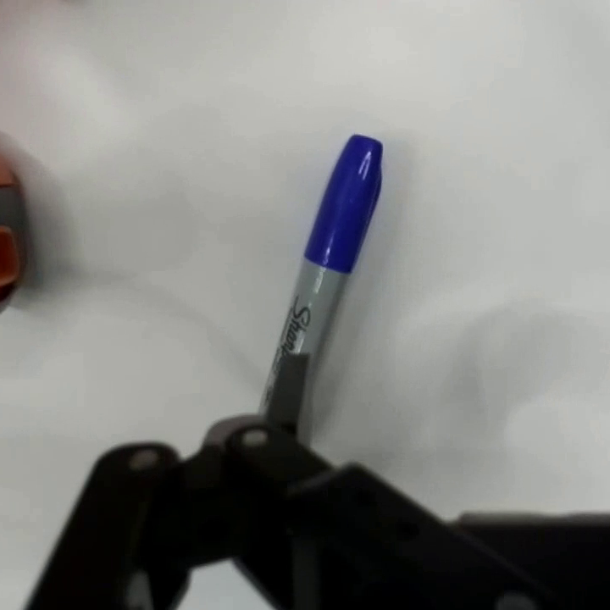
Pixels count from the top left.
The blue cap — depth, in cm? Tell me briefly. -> 22.0 cm or so.
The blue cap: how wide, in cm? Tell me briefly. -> Roughly 1.8 cm.
